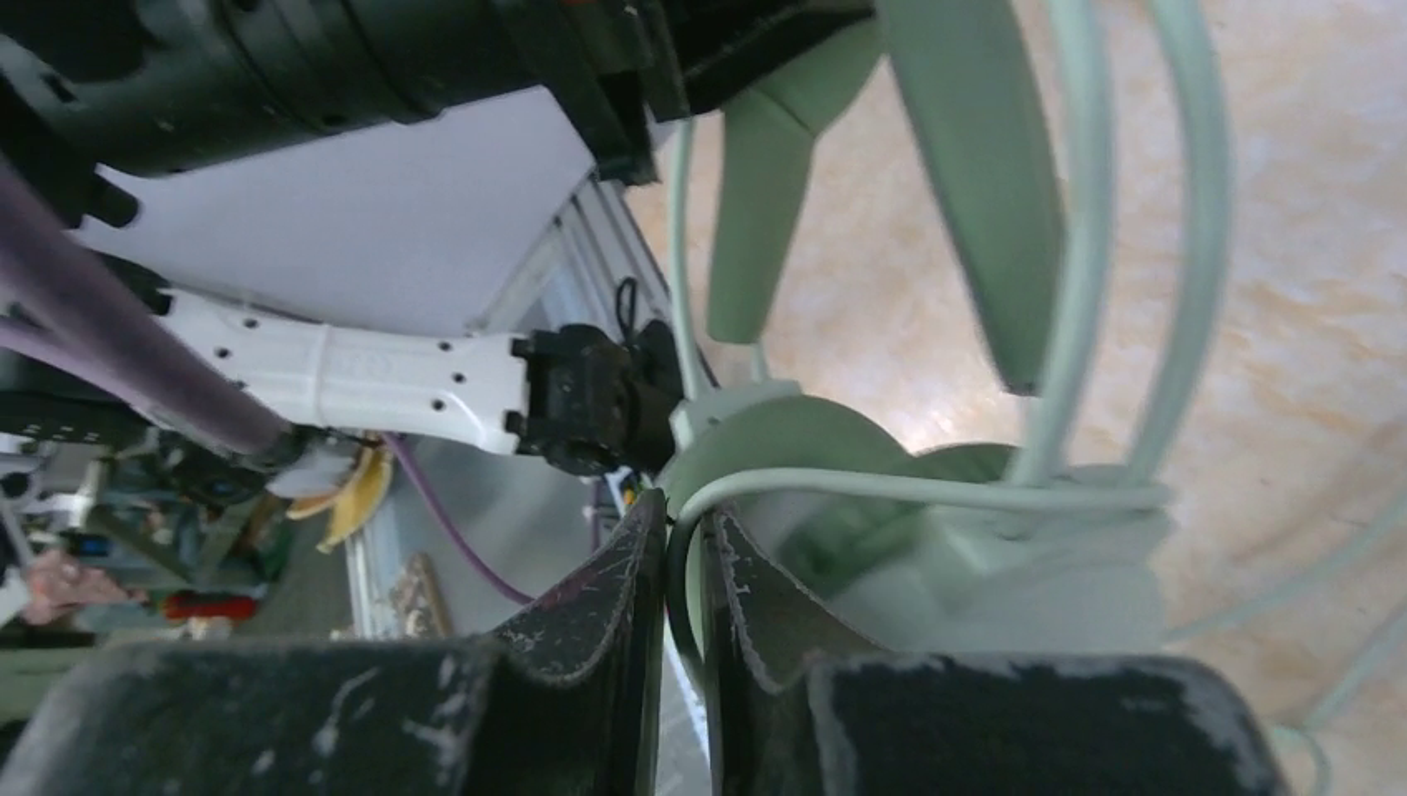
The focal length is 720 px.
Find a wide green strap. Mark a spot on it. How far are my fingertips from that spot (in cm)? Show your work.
Where the fingertips would meet: at (684, 502), depth: about 14.9 cm
Wide green strap: at (954, 45), depth: about 13.8 cm
Forward = object depth - fingertip depth = 13.8 - 14.9 = -1.1 cm
Right of the fingertips: about 5.3 cm
Down from the fingertips: about -9.0 cm
Distance = sqrt(forward^2 + right^2 + down^2) = sqrt((-1.1)^2 + 5.3^2 + (-9.0)^2) = 10.5 cm
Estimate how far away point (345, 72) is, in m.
0.15
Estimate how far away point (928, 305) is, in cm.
42.9
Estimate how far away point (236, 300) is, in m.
0.67
